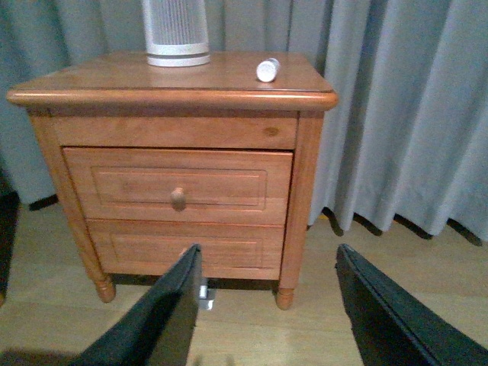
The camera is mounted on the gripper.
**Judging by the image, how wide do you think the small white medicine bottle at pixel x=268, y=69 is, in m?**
roughly 0.032 m

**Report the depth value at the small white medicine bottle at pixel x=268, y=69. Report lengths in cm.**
The depth is 45.5 cm.

